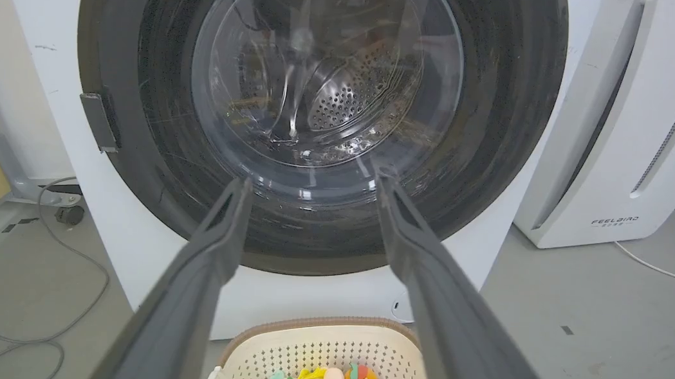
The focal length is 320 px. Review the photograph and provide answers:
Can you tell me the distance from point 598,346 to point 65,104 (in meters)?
0.96

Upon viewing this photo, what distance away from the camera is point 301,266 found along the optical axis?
0.44 m

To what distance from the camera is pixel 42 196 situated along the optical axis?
84.8 cm

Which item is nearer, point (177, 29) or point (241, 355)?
point (177, 29)

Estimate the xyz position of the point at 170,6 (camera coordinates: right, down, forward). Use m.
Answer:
(-0.153, -0.167, 0.265)

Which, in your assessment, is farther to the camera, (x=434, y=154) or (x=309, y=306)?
(x=309, y=306)

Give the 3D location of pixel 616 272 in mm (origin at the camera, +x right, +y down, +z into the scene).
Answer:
(699, 209, 811)

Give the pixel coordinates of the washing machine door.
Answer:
(323, 73)

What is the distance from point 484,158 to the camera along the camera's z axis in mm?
383

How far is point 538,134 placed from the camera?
1.184 ft

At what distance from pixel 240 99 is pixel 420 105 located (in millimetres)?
225

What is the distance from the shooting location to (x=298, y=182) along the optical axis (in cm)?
43.7

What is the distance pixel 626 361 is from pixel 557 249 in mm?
306

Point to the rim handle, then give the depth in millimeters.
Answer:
(98, 121), 286 millimeters

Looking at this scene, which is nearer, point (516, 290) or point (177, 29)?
point (177, 29)

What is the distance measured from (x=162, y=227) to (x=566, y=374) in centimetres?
74.0

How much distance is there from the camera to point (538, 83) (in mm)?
329

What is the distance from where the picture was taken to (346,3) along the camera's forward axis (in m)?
0.32

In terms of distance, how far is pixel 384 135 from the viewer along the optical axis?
43.2 cm
